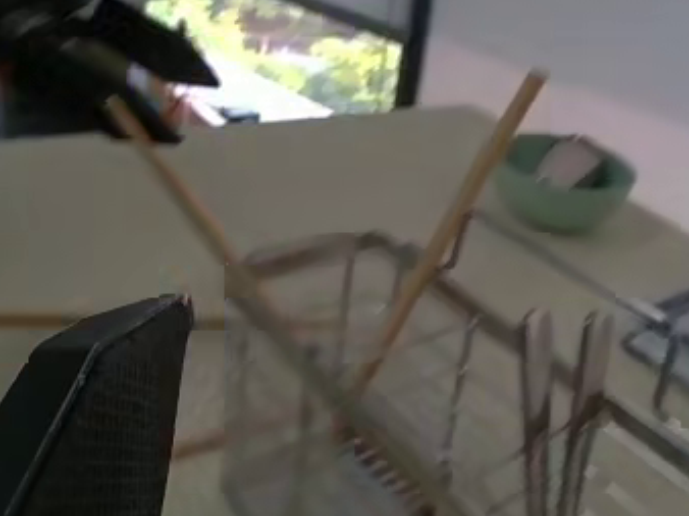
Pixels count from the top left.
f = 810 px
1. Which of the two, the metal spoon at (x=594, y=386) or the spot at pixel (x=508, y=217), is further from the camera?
The spot at pixel (x=508, y=217), I'd say.
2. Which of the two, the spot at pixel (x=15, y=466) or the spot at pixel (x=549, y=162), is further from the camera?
The spot at pixel (x=549, y=162), I'd say.
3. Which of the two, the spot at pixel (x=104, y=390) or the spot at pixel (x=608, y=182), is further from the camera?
The spot at pixel (x=608, y=182), I'd say.
